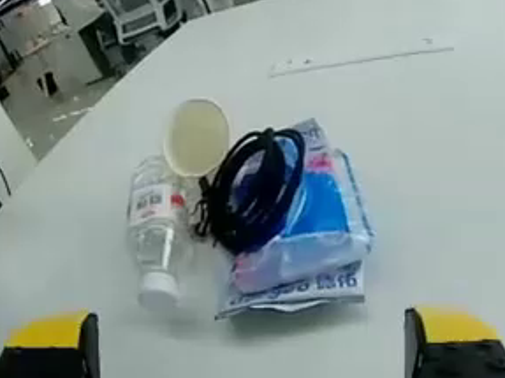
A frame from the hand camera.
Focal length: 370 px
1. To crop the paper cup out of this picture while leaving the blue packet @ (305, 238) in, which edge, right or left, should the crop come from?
left
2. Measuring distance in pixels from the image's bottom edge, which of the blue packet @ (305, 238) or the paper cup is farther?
the paper cup
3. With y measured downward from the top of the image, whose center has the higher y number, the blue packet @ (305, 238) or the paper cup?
the blue packet
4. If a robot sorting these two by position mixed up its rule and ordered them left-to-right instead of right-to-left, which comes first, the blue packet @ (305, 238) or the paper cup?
the paper cup
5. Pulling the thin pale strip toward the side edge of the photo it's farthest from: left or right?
left
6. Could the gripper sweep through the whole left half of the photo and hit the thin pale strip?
no
